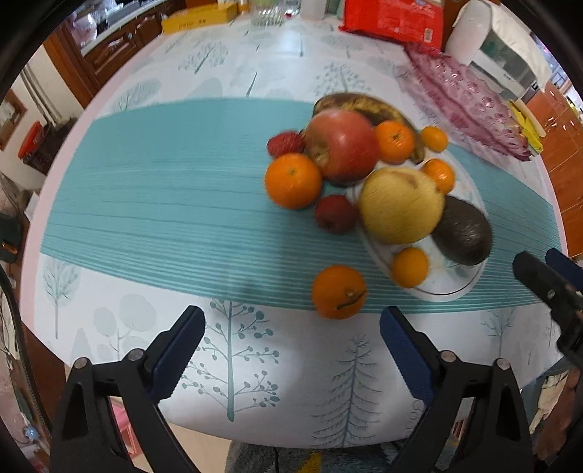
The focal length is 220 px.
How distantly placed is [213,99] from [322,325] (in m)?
0.281

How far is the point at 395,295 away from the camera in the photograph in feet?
0.580

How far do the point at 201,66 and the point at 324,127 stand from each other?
0.277 metres

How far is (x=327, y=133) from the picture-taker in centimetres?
15.0

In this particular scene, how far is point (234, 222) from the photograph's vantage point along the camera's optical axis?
0.185 m

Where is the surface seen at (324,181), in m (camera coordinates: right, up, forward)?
(0.032, 0.061, 0.199)

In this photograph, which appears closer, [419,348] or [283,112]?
[419,348]

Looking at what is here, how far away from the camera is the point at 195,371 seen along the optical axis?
0.497 ft

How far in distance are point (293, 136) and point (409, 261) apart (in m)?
0.141

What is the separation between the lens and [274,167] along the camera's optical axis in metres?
0.165

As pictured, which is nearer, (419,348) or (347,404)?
(419,348)

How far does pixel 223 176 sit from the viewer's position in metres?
0.196

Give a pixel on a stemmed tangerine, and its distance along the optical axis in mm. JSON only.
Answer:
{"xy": [339, 292], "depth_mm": 143}

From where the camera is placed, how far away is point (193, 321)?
9.5 cm

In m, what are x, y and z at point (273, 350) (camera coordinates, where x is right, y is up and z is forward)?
(-0.013, -0.081, 0.161)

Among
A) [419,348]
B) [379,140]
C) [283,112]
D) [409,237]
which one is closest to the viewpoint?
[419,348]

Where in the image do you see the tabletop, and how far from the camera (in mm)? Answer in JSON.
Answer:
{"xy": [145, 204], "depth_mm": 185}

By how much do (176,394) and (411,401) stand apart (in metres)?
0.214

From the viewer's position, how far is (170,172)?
195 millimetres
